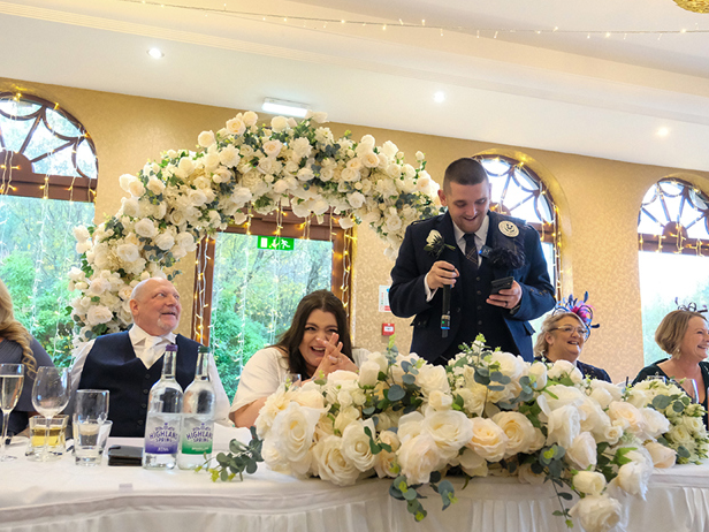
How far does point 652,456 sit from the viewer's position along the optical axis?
1323 millimetres

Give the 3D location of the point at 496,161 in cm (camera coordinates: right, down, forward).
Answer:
(141, -104, 651)

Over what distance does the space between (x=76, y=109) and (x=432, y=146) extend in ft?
10.1

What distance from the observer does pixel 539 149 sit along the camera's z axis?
6455 mm

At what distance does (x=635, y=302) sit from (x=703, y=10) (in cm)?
326

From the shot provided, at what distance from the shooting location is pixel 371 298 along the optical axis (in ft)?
18.9

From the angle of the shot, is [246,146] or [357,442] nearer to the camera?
[357,442]

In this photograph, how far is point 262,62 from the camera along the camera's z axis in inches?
188

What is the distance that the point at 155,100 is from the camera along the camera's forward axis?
545 centimetres

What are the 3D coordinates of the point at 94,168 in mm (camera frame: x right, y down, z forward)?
(-2119, -795, 5397)

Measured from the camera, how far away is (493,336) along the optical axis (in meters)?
2.32

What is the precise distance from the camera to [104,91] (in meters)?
5.33

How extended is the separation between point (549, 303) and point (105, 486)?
1.59 m

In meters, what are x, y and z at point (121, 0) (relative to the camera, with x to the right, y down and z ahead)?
(-1.52, -1.73, 4.29)

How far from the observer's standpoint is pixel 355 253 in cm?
580

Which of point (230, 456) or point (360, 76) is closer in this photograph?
point (230, 456)

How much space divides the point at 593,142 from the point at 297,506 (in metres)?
5.93

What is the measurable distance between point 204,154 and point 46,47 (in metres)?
1.70

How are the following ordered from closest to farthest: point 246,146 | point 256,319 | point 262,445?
point 262,445 → point 246,146 → point 256,319

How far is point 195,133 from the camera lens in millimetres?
5520

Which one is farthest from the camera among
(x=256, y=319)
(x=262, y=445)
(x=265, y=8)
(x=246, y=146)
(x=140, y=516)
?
(x=256, y=319)

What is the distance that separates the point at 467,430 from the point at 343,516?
251 mm

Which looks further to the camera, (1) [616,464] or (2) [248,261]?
(2) [248,261]
